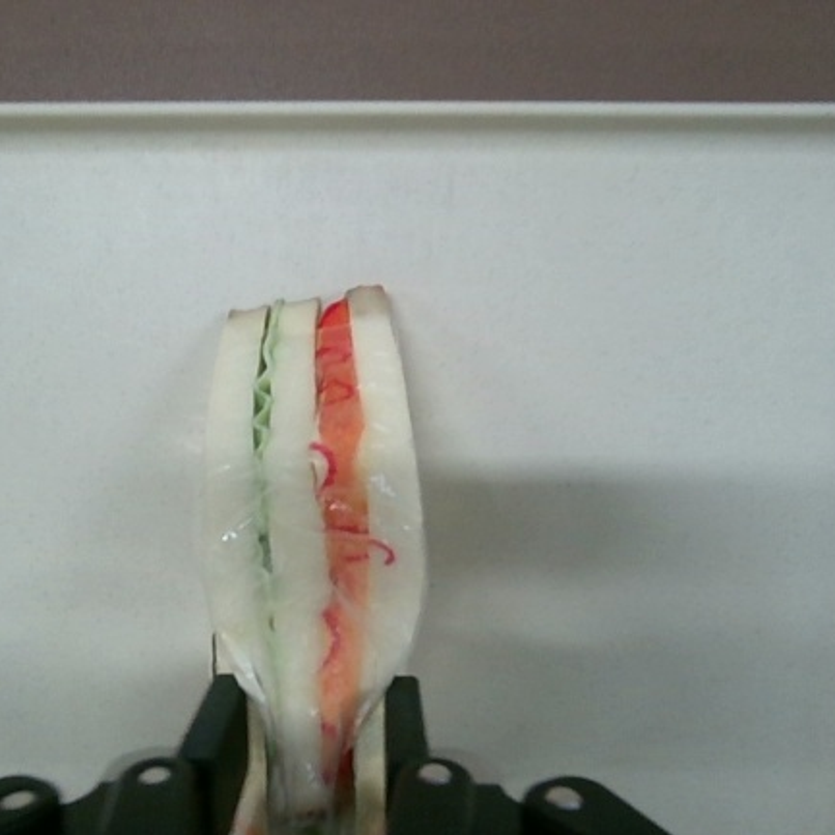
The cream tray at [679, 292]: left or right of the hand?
right

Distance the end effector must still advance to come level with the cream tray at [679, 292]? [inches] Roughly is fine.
3 in

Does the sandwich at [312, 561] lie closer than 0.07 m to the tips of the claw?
yes

